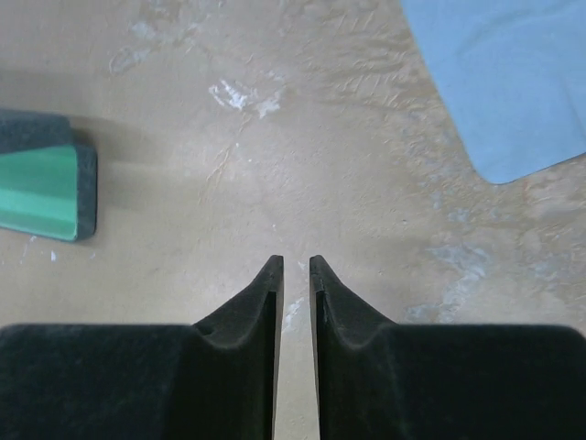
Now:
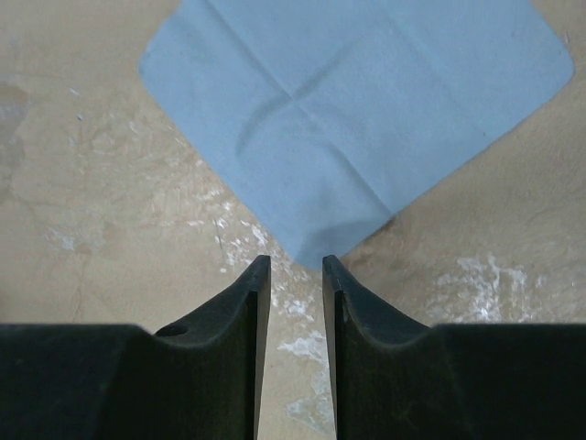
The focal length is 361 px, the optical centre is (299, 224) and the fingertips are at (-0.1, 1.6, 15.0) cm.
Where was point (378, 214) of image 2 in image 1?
[579, 143]
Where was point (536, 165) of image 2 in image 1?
out of view
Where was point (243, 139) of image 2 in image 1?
[469, 42]
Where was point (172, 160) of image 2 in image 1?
[384, 45]
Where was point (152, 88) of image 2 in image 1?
out of view
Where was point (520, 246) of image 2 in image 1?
out of view
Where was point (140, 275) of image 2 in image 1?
[303, 149]
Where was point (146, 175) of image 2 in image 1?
[350, 53]
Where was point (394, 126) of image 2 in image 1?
out of view
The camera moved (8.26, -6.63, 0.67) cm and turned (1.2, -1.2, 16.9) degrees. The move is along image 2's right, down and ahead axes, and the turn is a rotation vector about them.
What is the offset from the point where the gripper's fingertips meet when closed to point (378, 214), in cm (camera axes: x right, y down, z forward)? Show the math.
Same point in image 1: (579, 143)
Lens distortion: small
Without the rotation = (579, 143) rotated by (-1.2, 1.2, -16.9) degrees = (554, 70)
Disparity in x = 554 − 378 = 176 px
Pixels from centre = 554 − 299 = 255 px
Depth = (focal length × move right − pixels from centre × move ahead) / disparity = (361 × 8.26 − 255 × 0.67) / 176 = (2981.86 − 170.85) / 176 = 2811.01 / 176 = 16.0 cm
Right of the camera = (x − centre x) × depth / focal length = (378 − 299) × 16.0 / 361 = 3.5 cm
Down from the camera = (y − centre y) × depth / focal length = (214 − 224) × 16.0 / 361 = -0.4 cm
Offset = (right, down, depth) − fingertips = (3.5, -0.4, 16.0) − (-0.1, 1.6, 15.0) = (3.6, -2.0, 1.0) cm
Is that point where the fingertips would close? no
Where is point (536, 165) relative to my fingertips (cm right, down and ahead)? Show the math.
Same point in image 1: out of view, so can't triangulate
Depth ≈ 13.9 cm
Right of the camera ≈ 9.3 cm
Down from the camera ≈ -2.3 cm
Offset = (right, down, depth) − fingertips = (9.3, -2.3, 13.9) − (-0.1, 1.6, 15.0) = (9.4, -3.9, -1.1) cm
Is that point where the fingertips would close? no
